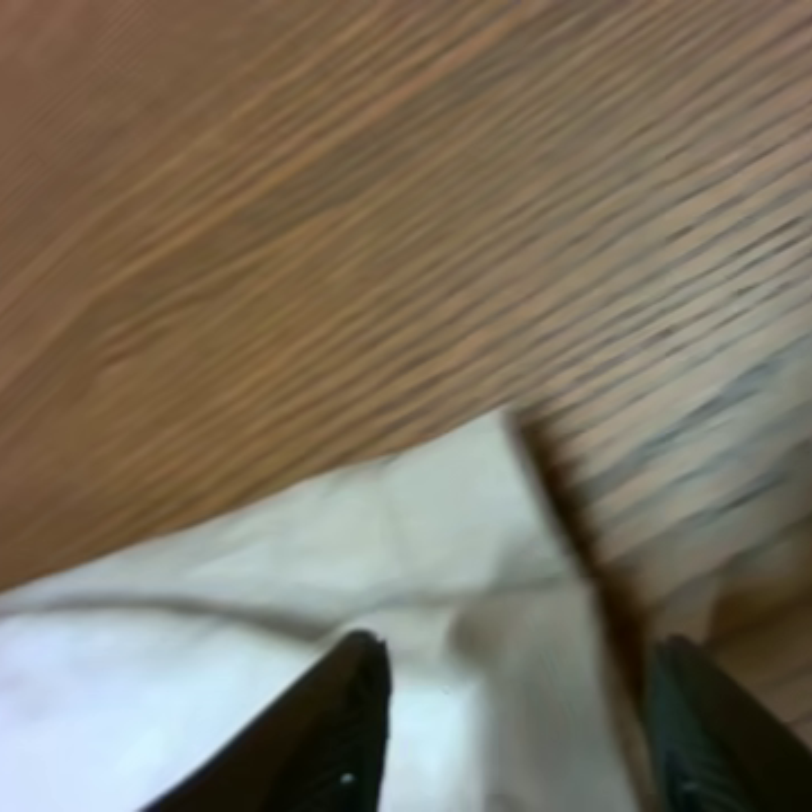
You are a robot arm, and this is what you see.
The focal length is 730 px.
(1) On which side, left or right, of the fingers is the cloth at (x=53, y=700)?
Solution: left
(2) Compute the distance along the gripper's forward axis from the finger tips to the cloth at (x=53, y=700). I need it in millimeters.
Solution: 75
